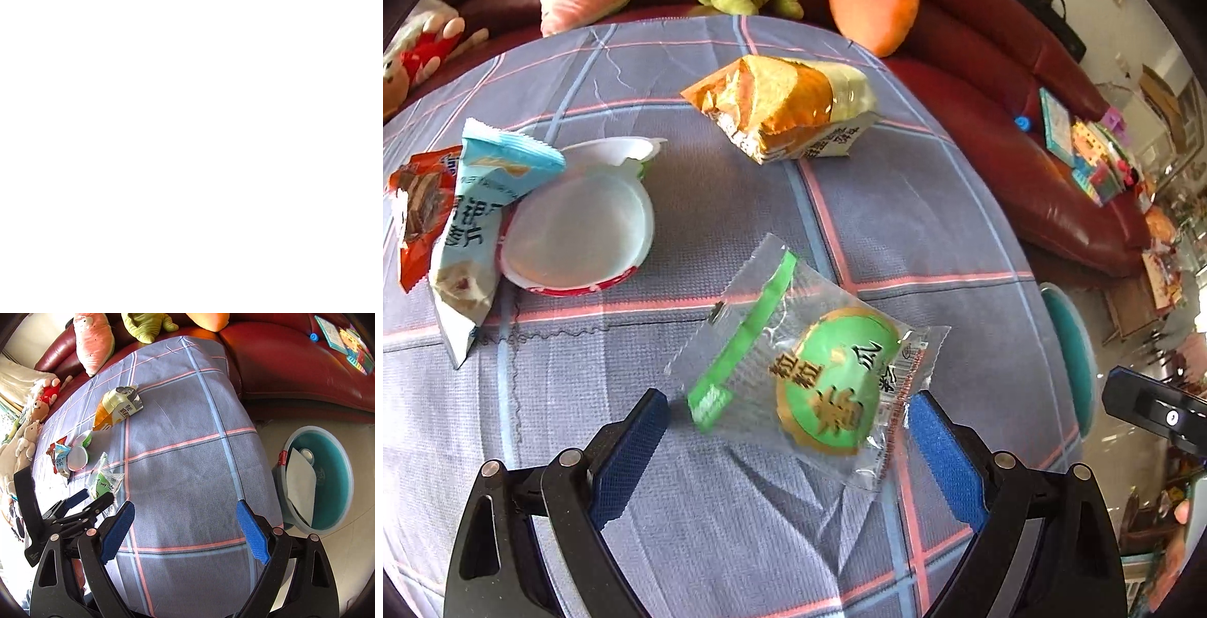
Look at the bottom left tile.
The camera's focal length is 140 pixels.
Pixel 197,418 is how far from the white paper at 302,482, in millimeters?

258

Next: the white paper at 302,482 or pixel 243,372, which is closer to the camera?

white paper at 302,482

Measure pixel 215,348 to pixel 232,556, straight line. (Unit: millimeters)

517

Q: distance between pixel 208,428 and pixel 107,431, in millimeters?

211

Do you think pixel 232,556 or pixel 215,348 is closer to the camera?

pixel 232,556

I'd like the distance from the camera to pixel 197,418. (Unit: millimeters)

222

